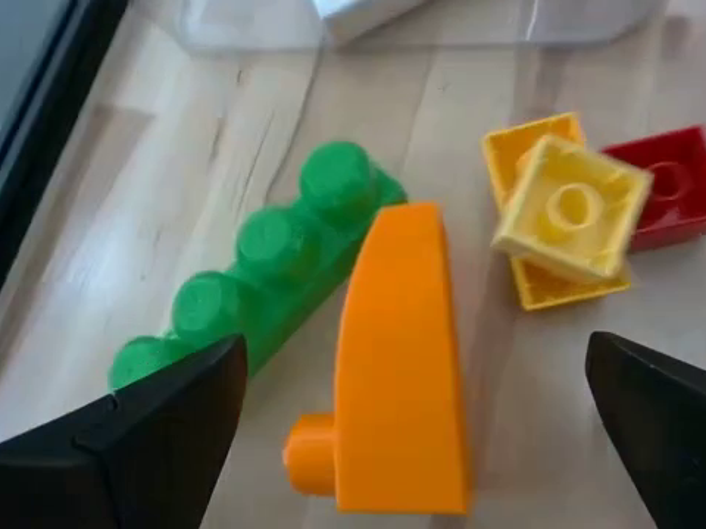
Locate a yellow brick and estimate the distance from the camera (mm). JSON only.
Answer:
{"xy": [571, 206], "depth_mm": 130}

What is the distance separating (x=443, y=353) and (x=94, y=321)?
16.3 centimetres

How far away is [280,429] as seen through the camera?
0.586 ft

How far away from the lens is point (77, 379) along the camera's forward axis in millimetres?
212

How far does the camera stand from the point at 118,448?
0.207ft

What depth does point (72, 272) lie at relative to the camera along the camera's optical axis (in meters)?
0.23

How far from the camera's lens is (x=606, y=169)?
12.8 centimetres

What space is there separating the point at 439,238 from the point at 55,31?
9.52 inches

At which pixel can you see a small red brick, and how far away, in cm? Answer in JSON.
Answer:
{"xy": [674, 185], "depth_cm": 14.3}

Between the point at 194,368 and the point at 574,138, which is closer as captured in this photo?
the point at 194,368

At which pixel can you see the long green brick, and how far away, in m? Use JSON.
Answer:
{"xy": [255, 265], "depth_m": 0.161}

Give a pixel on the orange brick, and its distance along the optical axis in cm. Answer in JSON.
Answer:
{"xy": [402, 373], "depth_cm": 14.0}

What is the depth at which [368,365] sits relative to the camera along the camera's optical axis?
144 millimetres

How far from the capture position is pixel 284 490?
0.17 metres

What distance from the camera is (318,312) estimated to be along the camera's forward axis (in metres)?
0.19

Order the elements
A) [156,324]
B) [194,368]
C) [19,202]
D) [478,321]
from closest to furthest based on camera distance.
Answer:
1. [194,368]
2. [478,321]
3. [156,324]
4. [19,202]

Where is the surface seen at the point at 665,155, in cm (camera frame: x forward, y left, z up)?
(14.6, -10.0, 3.5)

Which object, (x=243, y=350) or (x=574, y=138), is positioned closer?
(x=243, y=350)

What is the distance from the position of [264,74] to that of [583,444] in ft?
0.68

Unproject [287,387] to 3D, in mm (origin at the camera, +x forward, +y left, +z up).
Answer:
(182, 25, -47)

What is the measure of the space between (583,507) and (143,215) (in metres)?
0.21
